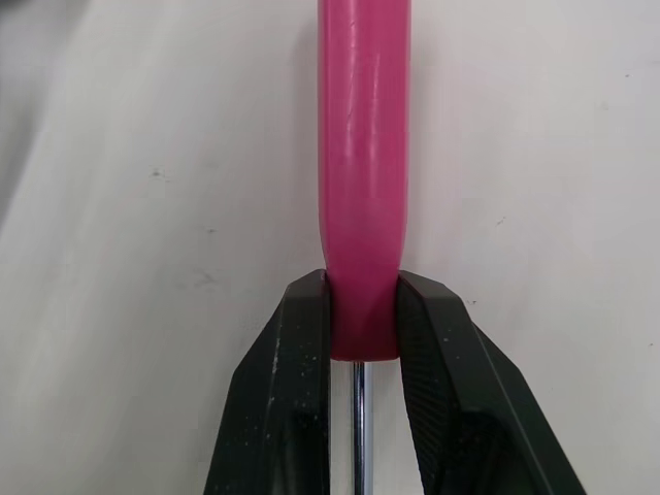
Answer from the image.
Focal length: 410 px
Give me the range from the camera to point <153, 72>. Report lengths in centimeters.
Maybe 10.9 cm.
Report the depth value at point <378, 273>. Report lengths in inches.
3.5 in, roughly.
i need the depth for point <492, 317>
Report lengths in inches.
Around 4.4 in.
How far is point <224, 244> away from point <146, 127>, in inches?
Approximately 1.5 in.
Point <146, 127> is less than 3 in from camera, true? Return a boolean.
false
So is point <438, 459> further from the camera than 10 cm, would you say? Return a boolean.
false
